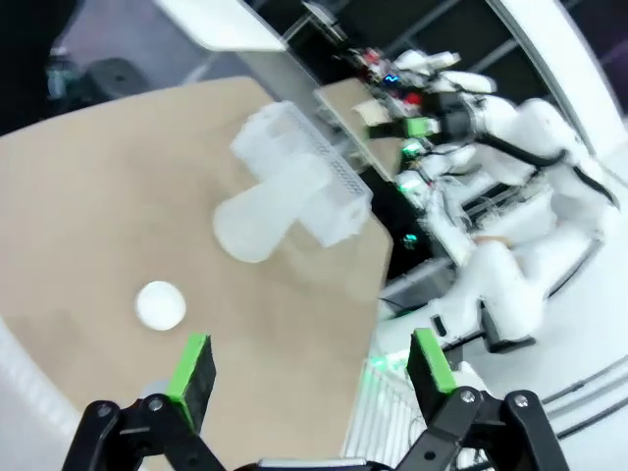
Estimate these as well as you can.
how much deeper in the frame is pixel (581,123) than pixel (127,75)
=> Roughly 2.00 m.
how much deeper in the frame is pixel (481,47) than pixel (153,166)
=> Roughly 2.88 m.
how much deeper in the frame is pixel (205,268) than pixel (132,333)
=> Roughly 0.12 m.
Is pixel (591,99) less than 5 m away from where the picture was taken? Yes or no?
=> Yes.
